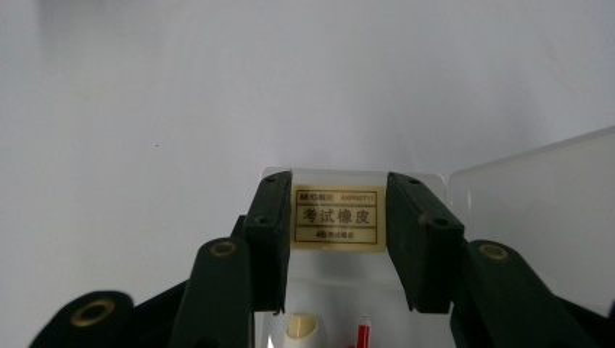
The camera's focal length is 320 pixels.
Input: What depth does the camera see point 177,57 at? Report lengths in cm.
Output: roughly 17.0cm
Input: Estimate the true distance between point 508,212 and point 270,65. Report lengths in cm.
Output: roughly 13.1cm
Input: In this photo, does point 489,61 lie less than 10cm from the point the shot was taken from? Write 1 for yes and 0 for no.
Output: 0
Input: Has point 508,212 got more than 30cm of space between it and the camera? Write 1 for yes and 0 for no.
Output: 0
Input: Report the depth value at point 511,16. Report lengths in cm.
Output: roughly 15.8cm
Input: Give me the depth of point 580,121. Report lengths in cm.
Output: roughly 14.1cm
